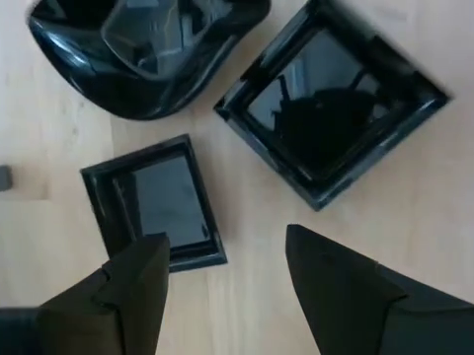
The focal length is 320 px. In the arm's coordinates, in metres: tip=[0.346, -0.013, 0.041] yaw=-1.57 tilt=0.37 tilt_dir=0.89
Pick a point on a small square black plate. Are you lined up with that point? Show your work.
Small square black plate: at (145, 185)
Where the gripper would land: (245, 207)
Gap right in the image ≈ -0.054 m
Gap up in the image ≈ 0.009 m
Image right, in the arm's axes = (cos(yaw), sin(yaw)) = (cos(-1.57), sin(-1.57)) = (0.001, -1.000)
Image up, in the arm's axes = (-sin(yaw), cos(yaw)) = (1.000, 0.001)
Move = gap right × image right + gap up × image up = -0.054 × (0.001, -1.000) + 0.009 × (1.000, 0.001) = (0.009, 0.054) m
Goal = tip + move = (0.346, -0.013) + (0.009, 0.054) = (0.355, 0.041) m
Distance to move = √(0.009² + 0.054²) = 0.055 m
Lined up (within 0.02 m)? 0.055 ≥ 0.02, so no
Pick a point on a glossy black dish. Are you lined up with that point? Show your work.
Glossy black dish: at (138, 50)
Where the gripper would land: (245, 207)
Gap right in the image ≈ -0.049 m
Gap up in the image ≈ 0.075 m
Image right, in the arm's axes = (cos(yaw), sin(yaw)) = (cos(-1.57), sin(-1.57)) = (0.001, -1.000)
Image up, in the arm's axes = (-sin(yaw), cos(yaw)) = (1.000, 0.001)
Move = gap right × image right + gap up × image up = -0.049 × (0.001, -1.000) + 0.075 × (1.000, 0.001) = (0.075, 0.049) m
Goal = tip + move = (0.346, -0.013) + (0.075, 0.049) = (0.421, 0.036) m
Distance to move = √(0.075² + 0.049²) = 0.090 m
Lined up (within 0.02 m)? 0.090 ≥ 0.02, so no
